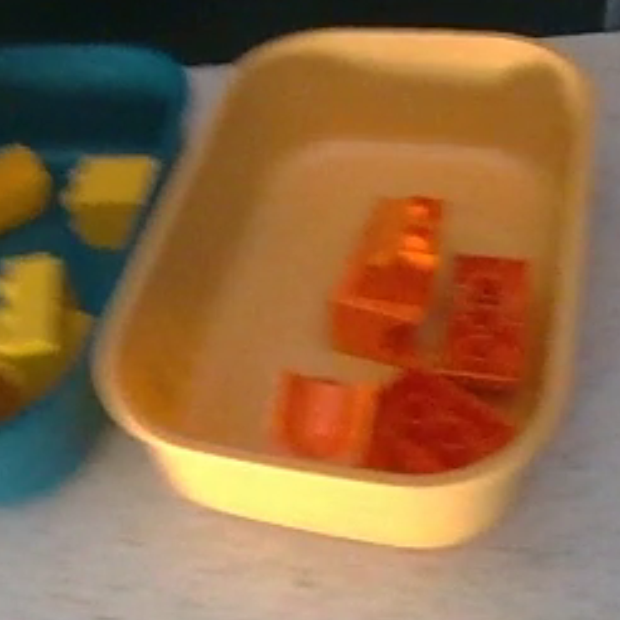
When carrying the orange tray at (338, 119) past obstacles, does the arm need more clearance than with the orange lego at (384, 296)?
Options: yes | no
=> yes
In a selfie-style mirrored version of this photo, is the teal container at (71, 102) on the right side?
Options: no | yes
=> yes
